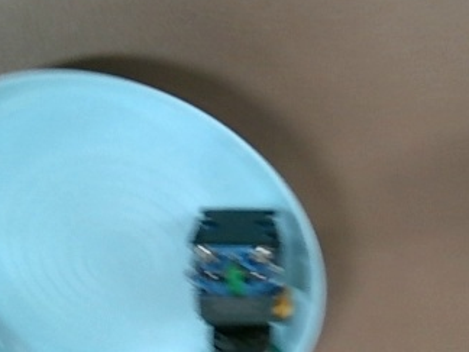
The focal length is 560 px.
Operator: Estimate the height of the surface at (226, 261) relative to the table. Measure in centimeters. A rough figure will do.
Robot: 3 cm
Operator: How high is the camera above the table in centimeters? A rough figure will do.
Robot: 21 cm
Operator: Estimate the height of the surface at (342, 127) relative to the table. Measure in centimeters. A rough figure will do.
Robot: 0 cm
